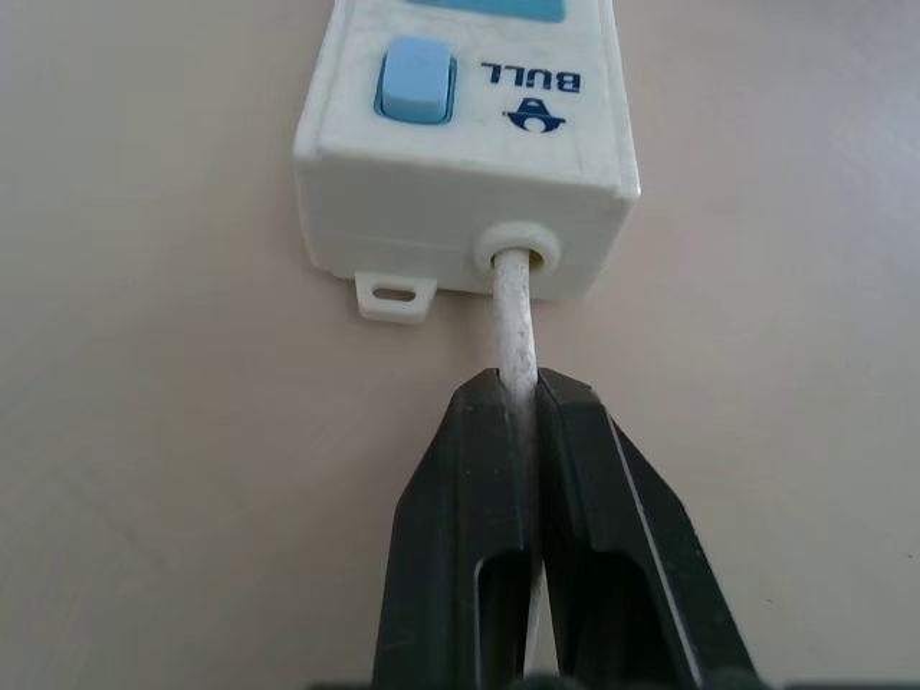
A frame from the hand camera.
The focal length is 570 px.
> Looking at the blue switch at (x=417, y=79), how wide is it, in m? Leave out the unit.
0.012
